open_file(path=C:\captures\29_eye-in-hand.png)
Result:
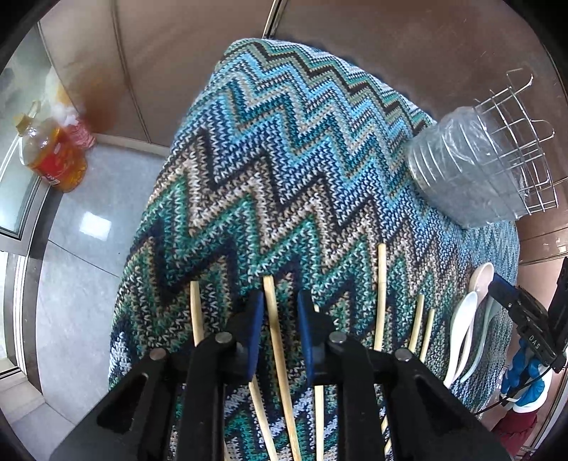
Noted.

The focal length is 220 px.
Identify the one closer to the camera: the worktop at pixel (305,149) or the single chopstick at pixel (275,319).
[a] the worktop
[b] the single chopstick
[b]
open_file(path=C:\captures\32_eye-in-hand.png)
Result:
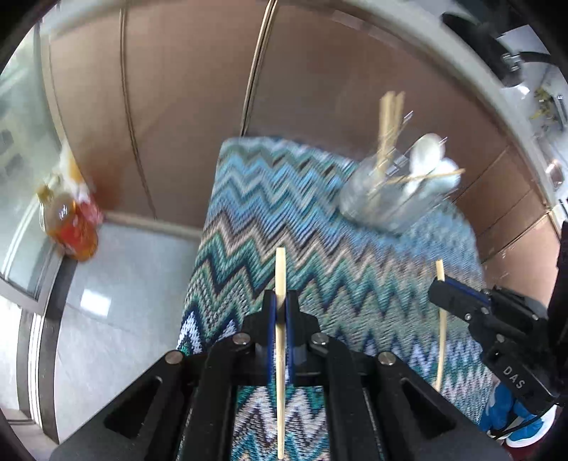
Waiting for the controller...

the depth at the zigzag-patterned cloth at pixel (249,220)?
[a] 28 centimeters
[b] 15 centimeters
[a]
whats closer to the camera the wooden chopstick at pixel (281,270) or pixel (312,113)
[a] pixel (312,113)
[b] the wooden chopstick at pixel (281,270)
[b]
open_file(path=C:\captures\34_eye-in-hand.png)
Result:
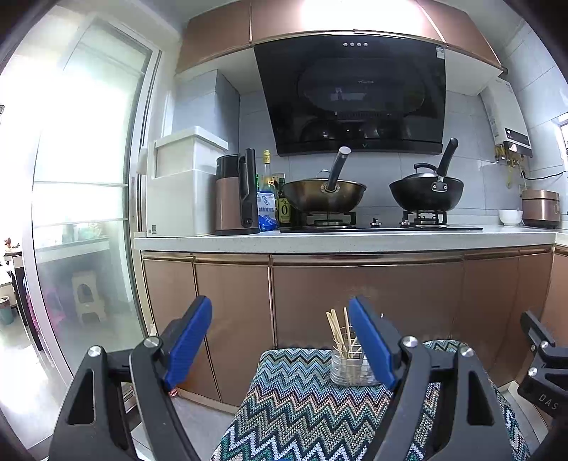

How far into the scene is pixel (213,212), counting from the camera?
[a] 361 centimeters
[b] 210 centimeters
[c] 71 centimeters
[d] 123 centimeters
[c]
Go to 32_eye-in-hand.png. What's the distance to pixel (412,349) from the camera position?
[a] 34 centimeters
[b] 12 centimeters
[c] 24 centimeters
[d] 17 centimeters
[c]
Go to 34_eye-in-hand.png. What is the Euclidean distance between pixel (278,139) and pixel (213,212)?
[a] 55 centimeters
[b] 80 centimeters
[a]
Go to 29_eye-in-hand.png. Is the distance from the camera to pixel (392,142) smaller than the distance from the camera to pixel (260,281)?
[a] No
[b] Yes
[a]
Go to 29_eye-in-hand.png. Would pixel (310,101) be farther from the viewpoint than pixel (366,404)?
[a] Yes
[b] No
[a]
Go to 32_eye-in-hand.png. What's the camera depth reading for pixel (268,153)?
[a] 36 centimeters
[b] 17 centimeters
[a]
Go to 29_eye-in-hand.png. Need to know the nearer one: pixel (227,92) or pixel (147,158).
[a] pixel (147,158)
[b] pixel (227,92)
[b]
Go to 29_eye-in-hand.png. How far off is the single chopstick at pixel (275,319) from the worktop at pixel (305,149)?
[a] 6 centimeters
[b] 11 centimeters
[b]
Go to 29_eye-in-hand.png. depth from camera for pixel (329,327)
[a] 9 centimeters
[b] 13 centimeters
[a]
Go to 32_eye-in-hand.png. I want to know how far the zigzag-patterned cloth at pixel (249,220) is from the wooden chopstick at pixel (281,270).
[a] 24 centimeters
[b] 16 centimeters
[b]
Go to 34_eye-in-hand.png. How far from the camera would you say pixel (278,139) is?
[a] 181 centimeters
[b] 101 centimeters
[b]
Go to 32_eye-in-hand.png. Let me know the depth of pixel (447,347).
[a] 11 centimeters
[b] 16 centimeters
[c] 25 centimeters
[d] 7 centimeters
[c]
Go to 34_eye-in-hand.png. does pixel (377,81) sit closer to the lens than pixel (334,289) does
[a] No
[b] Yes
[a]
